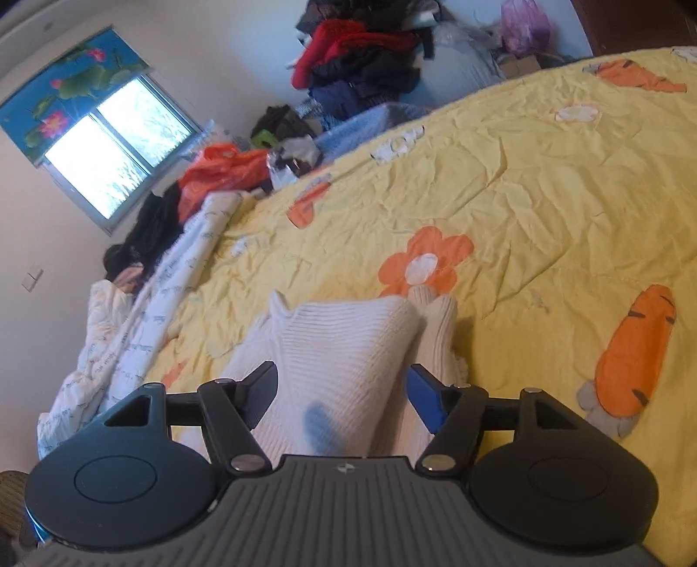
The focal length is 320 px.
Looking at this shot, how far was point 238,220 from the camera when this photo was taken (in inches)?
29.14

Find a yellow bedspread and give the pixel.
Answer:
(545, 183)

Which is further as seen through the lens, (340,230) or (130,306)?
(130,306)

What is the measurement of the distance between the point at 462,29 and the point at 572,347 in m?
1.689

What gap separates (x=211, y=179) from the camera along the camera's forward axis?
0.928 metres

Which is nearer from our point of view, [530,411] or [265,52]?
[530,411]

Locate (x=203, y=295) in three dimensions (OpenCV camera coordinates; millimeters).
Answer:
(-256, 7, 554)

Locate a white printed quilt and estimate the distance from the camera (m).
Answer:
(144, 314), 0.638 m

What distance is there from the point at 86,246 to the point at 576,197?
2.315m

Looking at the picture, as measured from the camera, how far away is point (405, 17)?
3.761ft

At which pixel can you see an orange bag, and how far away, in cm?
[222,168], 90.7 cm

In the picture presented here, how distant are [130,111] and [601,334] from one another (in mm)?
2765

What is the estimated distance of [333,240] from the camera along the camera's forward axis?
408 mm

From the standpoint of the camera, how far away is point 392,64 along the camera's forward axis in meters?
1.196

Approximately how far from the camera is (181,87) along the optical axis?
200.4cm

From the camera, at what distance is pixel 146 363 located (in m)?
0.545

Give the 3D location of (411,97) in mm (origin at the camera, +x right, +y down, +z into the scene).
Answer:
(324, -930, 1342)

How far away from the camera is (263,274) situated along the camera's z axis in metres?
0.481

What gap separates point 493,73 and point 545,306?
157.1 centimetres

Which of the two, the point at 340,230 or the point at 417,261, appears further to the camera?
the point at 340,230
